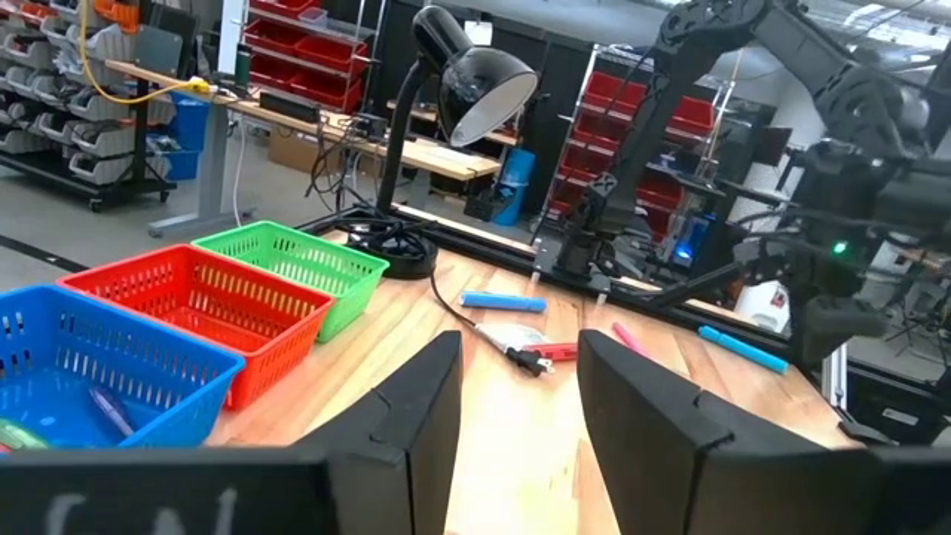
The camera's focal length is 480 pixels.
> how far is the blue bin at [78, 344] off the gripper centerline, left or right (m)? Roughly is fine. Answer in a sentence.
The left/right displacement of the blue bin at [78, 344] relative to the tool tip is 0.28 metres to the left.
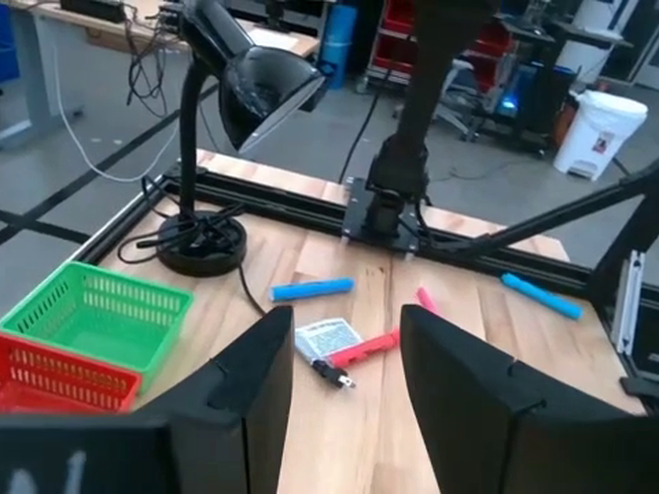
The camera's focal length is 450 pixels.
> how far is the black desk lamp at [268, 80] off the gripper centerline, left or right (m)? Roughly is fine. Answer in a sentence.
The left/right displacement of the black desk lamp at [268, 80] relative to the tool tip is 0.05 metres to the left.
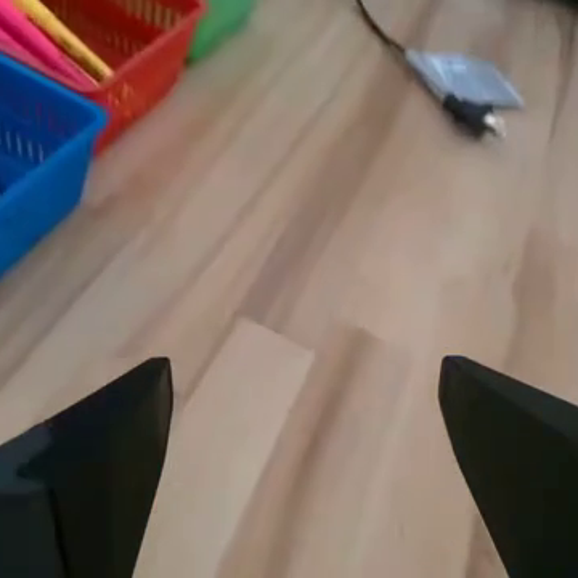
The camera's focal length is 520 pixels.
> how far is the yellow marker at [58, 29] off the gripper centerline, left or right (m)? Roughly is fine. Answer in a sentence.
The left/right displacement of the yellow marker at [58, 29] relative to the tool tip is 0.13 metres to the left.
